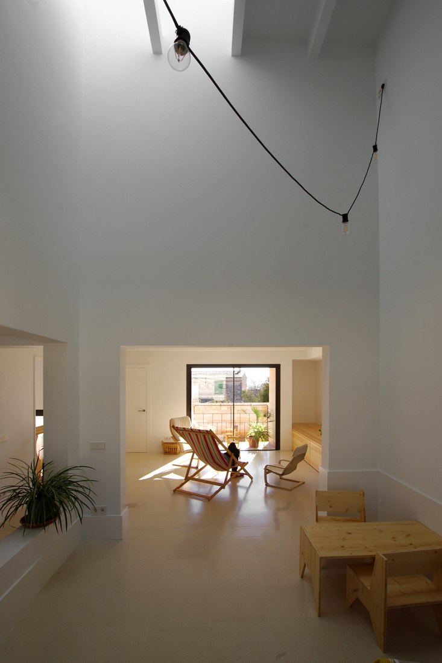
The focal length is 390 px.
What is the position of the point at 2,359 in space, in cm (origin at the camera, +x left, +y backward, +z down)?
(320, -571, 41)

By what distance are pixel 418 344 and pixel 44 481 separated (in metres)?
3.97

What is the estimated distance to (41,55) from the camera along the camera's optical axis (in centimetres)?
350

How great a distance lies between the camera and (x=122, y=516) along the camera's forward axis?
4.45 metres

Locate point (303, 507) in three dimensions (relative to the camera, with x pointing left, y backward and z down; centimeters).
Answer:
(-116, -545, 247)

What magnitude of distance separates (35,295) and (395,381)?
3.73 m

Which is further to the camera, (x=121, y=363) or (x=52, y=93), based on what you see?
(x=121, y=363)

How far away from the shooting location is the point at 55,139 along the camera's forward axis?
3.84 metres

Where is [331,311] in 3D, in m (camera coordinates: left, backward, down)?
(-1.31, -4.63, -0.24)

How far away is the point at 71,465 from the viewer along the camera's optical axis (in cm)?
429

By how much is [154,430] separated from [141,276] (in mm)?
5129

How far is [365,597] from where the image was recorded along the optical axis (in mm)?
2965

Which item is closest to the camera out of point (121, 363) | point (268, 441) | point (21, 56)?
point (21, 56)

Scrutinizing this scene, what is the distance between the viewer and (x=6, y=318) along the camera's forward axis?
2787 millimetres

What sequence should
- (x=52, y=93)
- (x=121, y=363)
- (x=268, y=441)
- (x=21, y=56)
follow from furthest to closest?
(x=268, y=441) > (x=121, y=363) > (x=52, y=93) > (x=21, y=56)

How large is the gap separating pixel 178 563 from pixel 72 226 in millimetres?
3714

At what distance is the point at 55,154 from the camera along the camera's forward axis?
3.82 metres

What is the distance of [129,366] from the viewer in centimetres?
887

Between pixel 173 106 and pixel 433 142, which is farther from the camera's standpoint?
pixel 173 106

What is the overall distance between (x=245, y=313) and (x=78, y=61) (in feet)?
11.6

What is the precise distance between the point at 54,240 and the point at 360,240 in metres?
3.42

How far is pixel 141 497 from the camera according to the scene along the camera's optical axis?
19.0 feet

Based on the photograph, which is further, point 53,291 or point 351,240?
point 351,240
